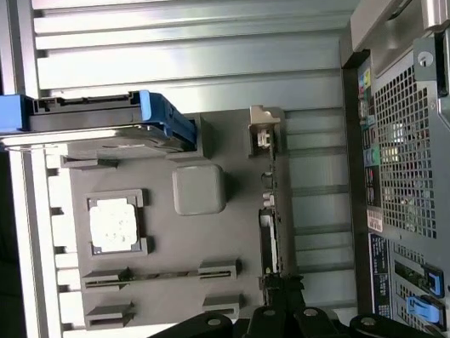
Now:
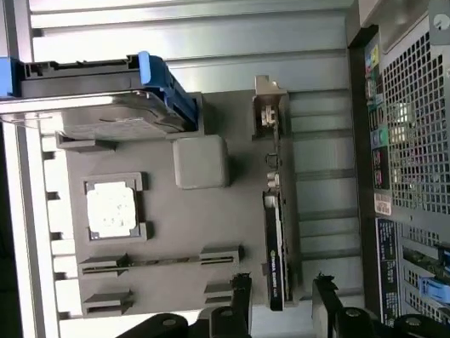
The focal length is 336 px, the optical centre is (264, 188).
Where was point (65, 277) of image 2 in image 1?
[68, 289]
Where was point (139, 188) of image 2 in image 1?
[140, 204]
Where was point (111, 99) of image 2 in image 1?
[114, 132]
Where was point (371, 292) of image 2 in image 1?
[364, 304]
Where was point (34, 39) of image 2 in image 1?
[38, 60]
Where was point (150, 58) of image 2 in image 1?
[151, 96]
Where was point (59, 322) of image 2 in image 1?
[63, 333]
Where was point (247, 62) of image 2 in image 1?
[244, 82]
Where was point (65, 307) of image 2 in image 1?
[68, 319]
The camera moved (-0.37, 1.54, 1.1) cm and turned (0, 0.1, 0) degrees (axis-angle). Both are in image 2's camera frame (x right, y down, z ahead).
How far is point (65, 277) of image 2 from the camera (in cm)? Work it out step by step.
Match in image 1: (68, 289)
Lens distortion: small
With the camera's turn undone = (68, 289) rotated by (0, -0.1, 0) degrees = (67, 289)
Disparity in y = 289 − 277 = 12 px
Pixels from centre = 289 − 188 = 101 px
Depth = (focal length × move down − pixels from centre × move ahead) ÷ disparity = (336 × 1.54 − 101 × 1.1) ÷ 12 = (517.44 − 111.1) ÷ 12 = 406.34 ÷ 12 = 33.9 cm
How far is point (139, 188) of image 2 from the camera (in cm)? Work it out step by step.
Match in image 1: (140, 204)
Lens distortion: small
With the camera's turn undone = (140, 204) rotated by (0, -0.1, 0) degrees = (139, 204)
Disparity in y = 204 − 188 = 16 px
Pixels from centre = 204 − 188 = 16 px
Depth = (focal length × move down − pixels from centre × move ahead) ÷ disparity = (336 × 1.54 − 16 × 1.1) ÷ 16 = (517.44 − 17.6) ÷ 16 = 499.84 ÷ 16 = 31.2 cm
